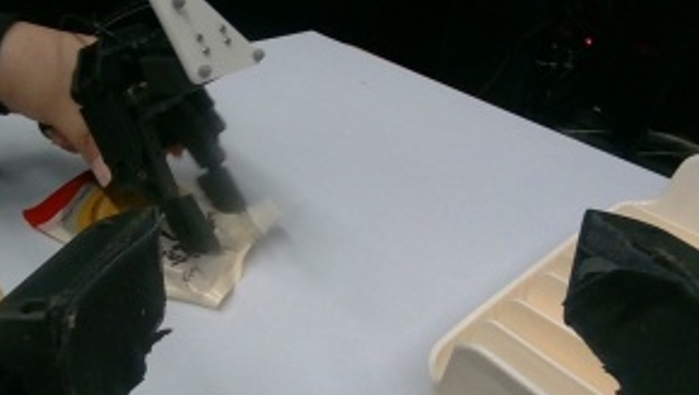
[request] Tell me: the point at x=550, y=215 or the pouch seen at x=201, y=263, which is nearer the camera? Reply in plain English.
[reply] I'd say the pouch seen at x=201, y=263.
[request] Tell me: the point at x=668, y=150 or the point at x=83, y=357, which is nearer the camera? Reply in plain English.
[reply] I'd say the point at x=83, y=357.
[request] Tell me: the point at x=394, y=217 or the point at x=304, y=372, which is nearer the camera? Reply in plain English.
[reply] I'd say the point at x=304, y=372.
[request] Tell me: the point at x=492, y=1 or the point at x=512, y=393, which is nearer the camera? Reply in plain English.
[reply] I'd say the point at x=512, y=393.
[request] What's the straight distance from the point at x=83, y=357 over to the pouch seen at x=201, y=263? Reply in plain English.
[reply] That's roughly 0.253 m.
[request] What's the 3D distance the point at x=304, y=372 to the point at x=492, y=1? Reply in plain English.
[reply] Estimated: 1.507 m.
